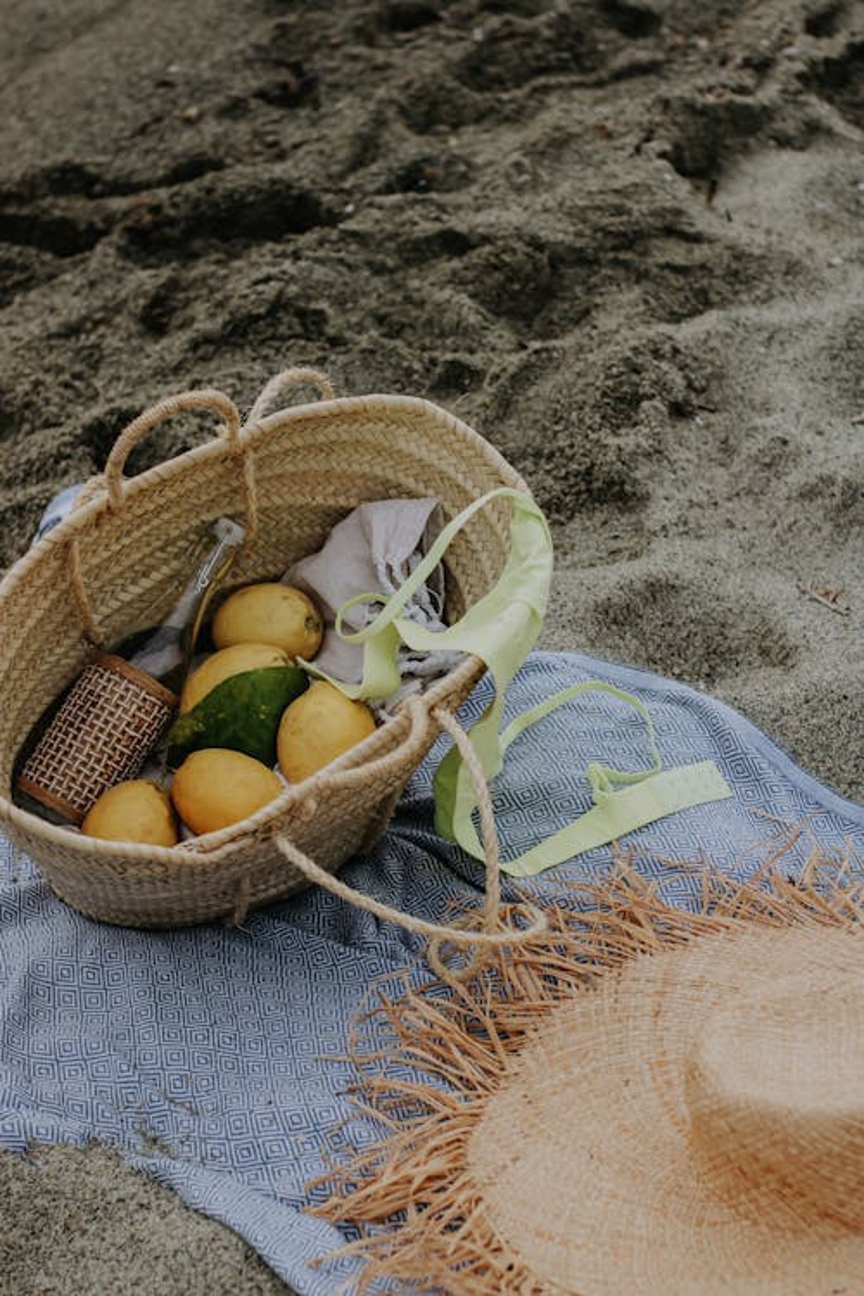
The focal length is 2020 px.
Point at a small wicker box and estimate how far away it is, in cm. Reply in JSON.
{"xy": [97, 736], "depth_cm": 154.7}
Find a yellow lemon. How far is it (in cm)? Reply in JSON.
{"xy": [222, 788], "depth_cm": 147.1}
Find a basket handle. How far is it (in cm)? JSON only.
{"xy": [420, 925], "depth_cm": 133.4}
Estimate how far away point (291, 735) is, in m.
1.516
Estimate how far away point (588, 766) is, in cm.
162.3
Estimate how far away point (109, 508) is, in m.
1.542
